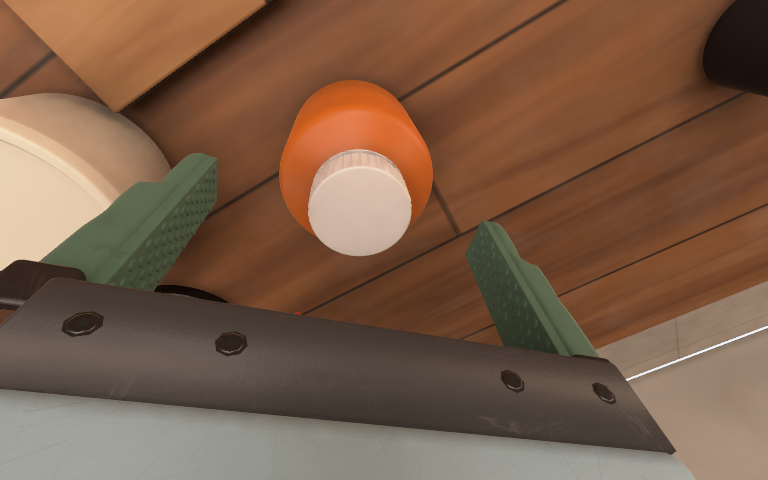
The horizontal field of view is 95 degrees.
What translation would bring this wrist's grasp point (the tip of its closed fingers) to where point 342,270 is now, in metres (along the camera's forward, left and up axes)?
(0.149, 0.023, -0.038)

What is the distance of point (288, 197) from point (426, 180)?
0.234 feet

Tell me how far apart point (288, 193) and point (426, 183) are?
0.071 m

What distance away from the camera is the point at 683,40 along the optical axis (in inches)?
8.92

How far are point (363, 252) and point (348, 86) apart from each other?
3.79 inches

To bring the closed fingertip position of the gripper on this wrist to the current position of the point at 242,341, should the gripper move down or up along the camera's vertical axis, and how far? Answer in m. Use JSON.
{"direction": "down", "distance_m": 0.029}

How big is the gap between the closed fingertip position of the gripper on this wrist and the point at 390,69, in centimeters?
11.6

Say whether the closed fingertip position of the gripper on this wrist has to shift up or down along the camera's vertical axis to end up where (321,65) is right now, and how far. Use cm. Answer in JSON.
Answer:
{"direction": "up", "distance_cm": 9.3}

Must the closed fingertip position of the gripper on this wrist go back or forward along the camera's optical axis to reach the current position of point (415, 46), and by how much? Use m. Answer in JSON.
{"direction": "forward", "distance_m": 0.061}

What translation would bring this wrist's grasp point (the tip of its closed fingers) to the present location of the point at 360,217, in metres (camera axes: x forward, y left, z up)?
(0.006, -0.002, -0.002)

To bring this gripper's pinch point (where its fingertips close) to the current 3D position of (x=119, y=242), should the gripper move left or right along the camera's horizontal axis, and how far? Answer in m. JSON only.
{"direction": "left", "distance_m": 0.050}

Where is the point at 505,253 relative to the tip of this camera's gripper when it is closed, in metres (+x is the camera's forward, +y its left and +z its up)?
(-0.014, -0.060, -0.018)

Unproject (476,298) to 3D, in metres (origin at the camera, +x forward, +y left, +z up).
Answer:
(0.335, -0.088, -0.055)

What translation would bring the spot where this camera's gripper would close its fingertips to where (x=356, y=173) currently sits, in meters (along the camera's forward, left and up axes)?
(-0.006, -0.001, 0.015)

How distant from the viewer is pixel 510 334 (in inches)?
4.70

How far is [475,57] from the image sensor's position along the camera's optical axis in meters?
0.220

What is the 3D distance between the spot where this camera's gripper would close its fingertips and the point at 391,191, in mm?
18

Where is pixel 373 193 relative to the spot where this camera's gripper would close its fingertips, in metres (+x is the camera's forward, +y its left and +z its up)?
(0.000, -0.008, 0.007)

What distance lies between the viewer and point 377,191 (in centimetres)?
15.1

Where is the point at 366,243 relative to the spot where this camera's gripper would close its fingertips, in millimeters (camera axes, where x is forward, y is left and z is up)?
(14, -4, -14)
